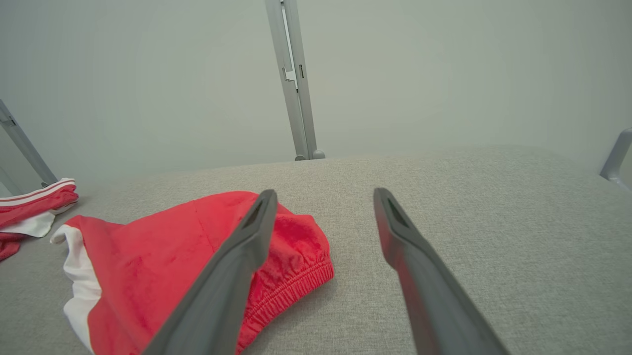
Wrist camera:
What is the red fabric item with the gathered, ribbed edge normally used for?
It looks like a piece of clothing, which is normally worn on the body.
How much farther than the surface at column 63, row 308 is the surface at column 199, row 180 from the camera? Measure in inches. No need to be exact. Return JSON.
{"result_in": 9}
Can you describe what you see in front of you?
A red and white garment lies crumpled on a grey, speckled surface between and to the left of my two gripper fingers, with another red and white striped piece of fabric at the far left. Behind the surface is a plain pale wall or panel, with a grey metal post standing near the middle.
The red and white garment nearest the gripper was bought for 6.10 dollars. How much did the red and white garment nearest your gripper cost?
It cost 6.10 dollars.
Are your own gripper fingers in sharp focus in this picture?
No, the gripper fingers look blurry.
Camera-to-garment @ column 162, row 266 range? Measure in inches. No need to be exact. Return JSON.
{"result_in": 9}
